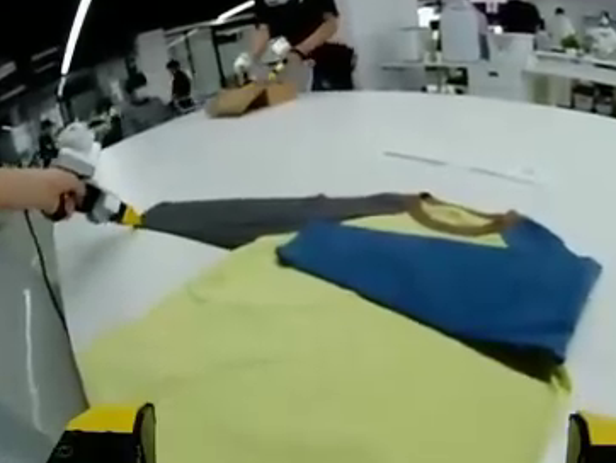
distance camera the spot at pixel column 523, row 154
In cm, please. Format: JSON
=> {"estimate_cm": 52.2}
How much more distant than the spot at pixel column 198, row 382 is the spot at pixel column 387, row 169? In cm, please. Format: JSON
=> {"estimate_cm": 29.6}
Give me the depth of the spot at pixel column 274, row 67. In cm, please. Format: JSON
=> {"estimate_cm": 147.1}
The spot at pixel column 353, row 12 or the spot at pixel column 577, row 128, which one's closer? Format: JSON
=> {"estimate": "spot at pixel column 577, row 128"}
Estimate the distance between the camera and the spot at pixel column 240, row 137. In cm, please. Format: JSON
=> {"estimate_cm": 97.6}
